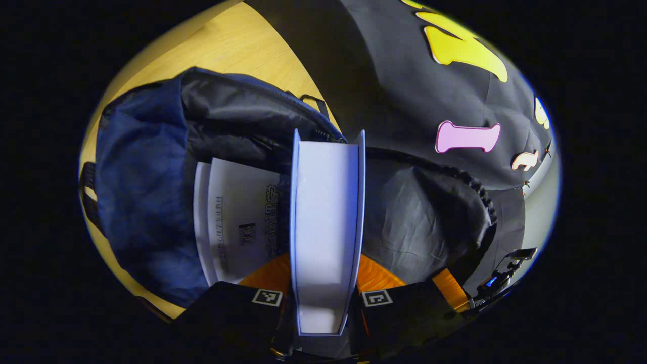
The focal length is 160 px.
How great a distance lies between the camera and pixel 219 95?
0.327ft

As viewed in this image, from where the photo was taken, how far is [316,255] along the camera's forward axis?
8.7 cm

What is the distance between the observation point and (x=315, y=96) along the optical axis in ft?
1.321

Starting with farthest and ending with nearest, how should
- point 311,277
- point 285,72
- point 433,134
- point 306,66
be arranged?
point 433,134 → point 306,66 → point 285,72 → point 311,277

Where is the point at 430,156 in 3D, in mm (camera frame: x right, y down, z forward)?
(365, -108, 448)

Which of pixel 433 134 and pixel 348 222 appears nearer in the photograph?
pixel 348 222

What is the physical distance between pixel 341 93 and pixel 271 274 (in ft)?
1.620

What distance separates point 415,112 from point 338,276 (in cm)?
46.8

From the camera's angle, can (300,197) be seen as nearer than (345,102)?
Yes

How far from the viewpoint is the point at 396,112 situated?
0.387 metres

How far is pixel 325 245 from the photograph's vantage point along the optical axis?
0.286 ft

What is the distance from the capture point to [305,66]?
32.7cm

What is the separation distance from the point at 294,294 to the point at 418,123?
509 millimetres

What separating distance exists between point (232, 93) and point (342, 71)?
0.348 metres

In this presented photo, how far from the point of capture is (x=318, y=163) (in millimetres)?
92

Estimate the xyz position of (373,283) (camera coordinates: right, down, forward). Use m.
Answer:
(0.031, 0.070, 0.079)

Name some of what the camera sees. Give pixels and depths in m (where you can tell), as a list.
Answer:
- pale blue book [326,222]: 0.088 m
- schoolbag [146,192]
- wooden table [237,45]

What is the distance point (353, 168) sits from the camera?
0.299ft
